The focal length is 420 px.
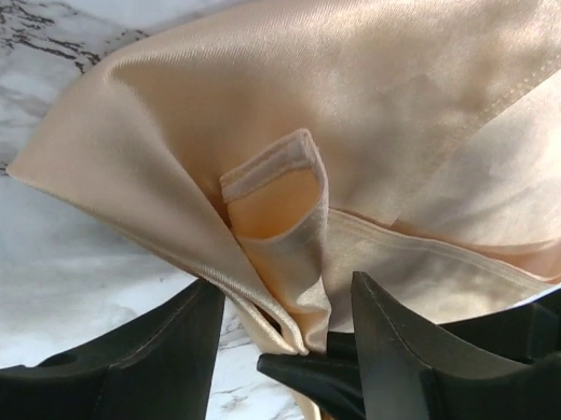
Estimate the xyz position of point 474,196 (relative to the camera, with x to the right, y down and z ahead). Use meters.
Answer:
(0.094, -0.007, 0.199)

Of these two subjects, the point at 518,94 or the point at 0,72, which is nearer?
the point at 0,72

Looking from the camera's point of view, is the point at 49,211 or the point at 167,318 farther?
the point at 49,211

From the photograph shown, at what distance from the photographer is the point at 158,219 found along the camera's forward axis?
11.7 centimetres

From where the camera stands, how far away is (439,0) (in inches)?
4.43

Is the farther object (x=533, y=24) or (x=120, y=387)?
(x=533, y=24)

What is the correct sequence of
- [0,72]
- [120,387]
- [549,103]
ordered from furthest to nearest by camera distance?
[549,103]
[0,72]
[120,387]

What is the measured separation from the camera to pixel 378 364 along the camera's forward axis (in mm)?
92

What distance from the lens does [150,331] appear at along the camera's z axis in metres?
0.092

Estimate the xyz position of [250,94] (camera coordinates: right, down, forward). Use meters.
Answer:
(-0.008, -0.031, 0.117)

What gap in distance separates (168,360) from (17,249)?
71mm

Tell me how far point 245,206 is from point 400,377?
0.078 meters

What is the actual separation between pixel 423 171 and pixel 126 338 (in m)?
0.127

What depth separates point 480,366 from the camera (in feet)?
0.214

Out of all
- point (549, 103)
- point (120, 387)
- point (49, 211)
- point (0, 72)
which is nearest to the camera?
point (120, 387)

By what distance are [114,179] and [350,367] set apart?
0.119 meters

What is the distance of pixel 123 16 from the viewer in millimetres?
100

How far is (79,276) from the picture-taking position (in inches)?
5.68

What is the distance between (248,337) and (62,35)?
0.156 meters

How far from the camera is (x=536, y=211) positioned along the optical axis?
9.19 inches

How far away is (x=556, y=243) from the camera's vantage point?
26.7 centimetres

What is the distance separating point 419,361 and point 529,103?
0.473ft

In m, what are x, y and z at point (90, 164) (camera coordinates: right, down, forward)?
(-0.046, -0.011, 0.105)
